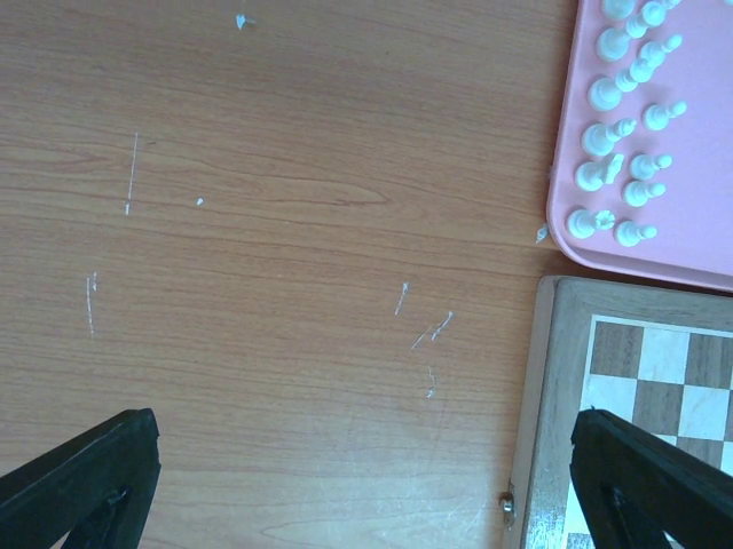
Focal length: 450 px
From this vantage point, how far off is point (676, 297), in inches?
around 10.2 inches

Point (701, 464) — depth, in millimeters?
around 67 millimeters

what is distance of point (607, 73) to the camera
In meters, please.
around 0.274 meters

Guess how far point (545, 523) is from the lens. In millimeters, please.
around 252 millimeters

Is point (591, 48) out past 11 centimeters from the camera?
yes

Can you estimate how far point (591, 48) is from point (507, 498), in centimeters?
around 28.1 centimeters

